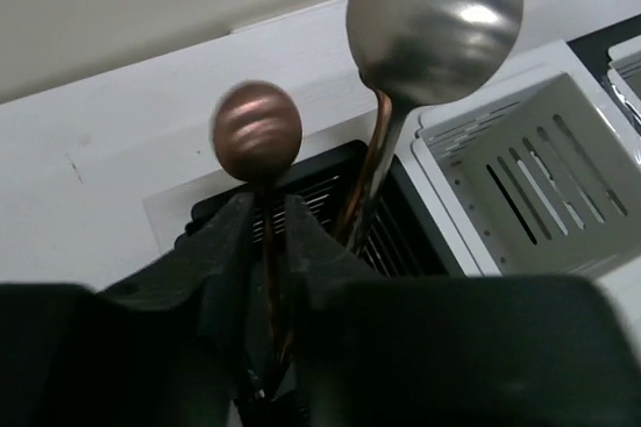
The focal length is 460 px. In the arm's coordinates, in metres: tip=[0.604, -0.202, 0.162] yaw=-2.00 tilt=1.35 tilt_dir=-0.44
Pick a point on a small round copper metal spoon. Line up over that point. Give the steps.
Small round copper metal spoon: pixel (257, 132)
Going straight down, the gripper lands at: (265, 210)
Error right in the image ≈ -0.004 m
Error up in the image ≈ 0.016 m
Image right, in the arm's axes = (cos(yaw), sin(yaw)) = (cos(-2.00), sin(-2.00)) = (-0.416, -0.909)
Image up, in the arm's axes = (-sin(yaw), cos(yaw)) = (0.909, -0.416)
Move = error right × image right + error up × image up = -0.004 × (-0.416, -0.909) + 0.016 × (0.909, -0.416) = (0.016, -0.003) m
New position = tip + move = (0.604, -0.202) + (0.016, -0.003) = (0.620, -0.205) m
Distance to move = √(0.016² + (-0.003)²) = 0.016 m
Lined up before moving (within 0.02 m)? 0.016 < 0.02, so yes
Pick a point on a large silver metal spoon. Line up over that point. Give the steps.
Large silver metal spoon: pixel (433, 8)
Going straight down, the gripper lands at: (265, 210)
Error right in the image ≈ 0.043 m
Error up in the image ≈ 0.038 m
Image right, in the arm's axes = (cos(yaw), sin(yaw)) = (cos(-2.00), sin(-2.00)) = (-0.416, -0.909)
Image up, in the arm's axes = (-sin(yaw), cos(yaw)) = (0.909, -0.416)
Move = error right × image right + error up × image up = 0.043 × (-0.416, -0.909) + 0.038 × (0.909, -0.416) = (0.017, -0.055) m
New position = tip + move = (0.604, -0.202) + (0.017, -0.055) = (0.621, -0.257) m
Distance to move = √(0.017² + (-0.055)²) = 0.058 m
Lined up before moving (within 0.02 m)? 0.058 ≥ 0.02, so no
